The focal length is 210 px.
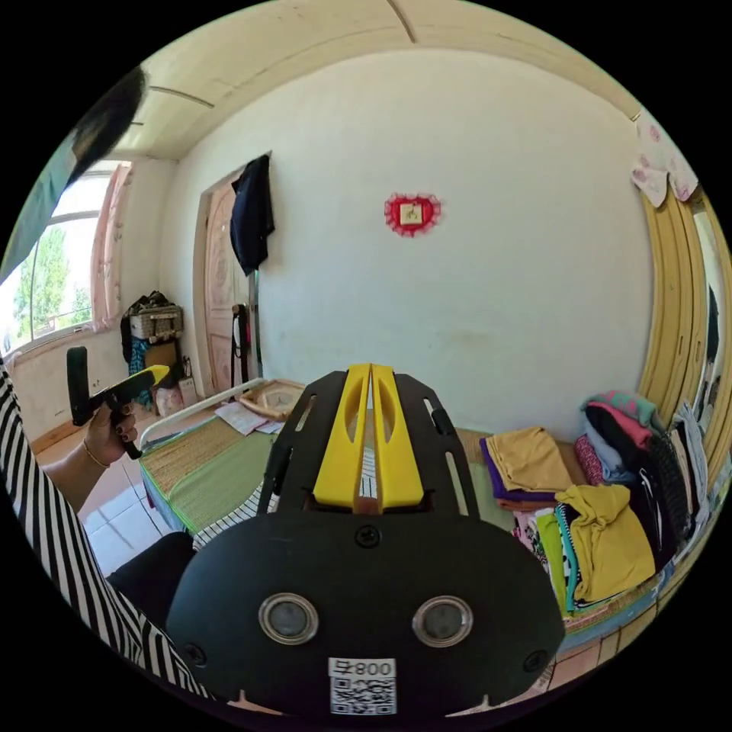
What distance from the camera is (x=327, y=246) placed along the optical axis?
1.190 m

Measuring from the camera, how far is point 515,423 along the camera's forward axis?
110.6 cm

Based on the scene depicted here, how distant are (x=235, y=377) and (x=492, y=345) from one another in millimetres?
1945

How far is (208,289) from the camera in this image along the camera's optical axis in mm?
1798

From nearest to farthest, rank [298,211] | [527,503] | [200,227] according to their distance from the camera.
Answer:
[527,503]
[298,211]
[200,227]

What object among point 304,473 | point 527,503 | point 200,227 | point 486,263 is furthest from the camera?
point 200,227

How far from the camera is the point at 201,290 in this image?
184.9cm

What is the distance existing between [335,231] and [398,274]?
0.490 meters

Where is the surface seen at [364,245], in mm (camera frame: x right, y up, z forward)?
(-33, 727, 1120)

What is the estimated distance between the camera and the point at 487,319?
1.022m

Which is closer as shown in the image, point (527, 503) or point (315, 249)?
point (527, 503)

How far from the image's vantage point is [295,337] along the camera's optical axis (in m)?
1.455

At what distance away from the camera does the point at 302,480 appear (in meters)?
0.061

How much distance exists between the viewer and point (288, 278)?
1.345m

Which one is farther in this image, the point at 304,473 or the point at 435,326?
the point at 435,326

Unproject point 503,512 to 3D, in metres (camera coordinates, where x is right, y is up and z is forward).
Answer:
(0.527, -0.558, 0.630)

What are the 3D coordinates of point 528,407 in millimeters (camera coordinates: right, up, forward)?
(942, -219, 1055)

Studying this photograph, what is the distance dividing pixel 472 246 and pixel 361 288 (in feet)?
2.194

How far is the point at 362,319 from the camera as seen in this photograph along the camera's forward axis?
125.4 centimetres

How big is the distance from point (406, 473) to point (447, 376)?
119.6 cm

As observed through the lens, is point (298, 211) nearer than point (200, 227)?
Yes

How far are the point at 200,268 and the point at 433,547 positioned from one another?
2808 millimetres

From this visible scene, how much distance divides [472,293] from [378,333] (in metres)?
0.574
